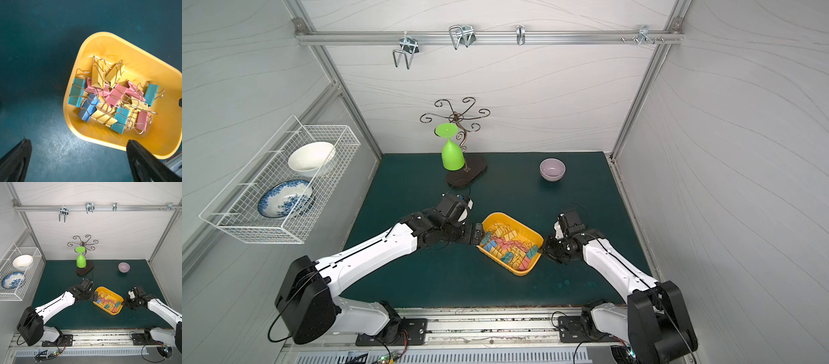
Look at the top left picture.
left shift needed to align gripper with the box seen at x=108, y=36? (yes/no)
No
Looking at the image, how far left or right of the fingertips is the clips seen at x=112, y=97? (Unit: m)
About 0.073 m right.
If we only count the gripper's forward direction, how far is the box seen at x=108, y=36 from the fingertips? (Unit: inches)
About 4.7 in.
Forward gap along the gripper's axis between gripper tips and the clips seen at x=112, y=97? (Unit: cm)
12.4 cm ahead.
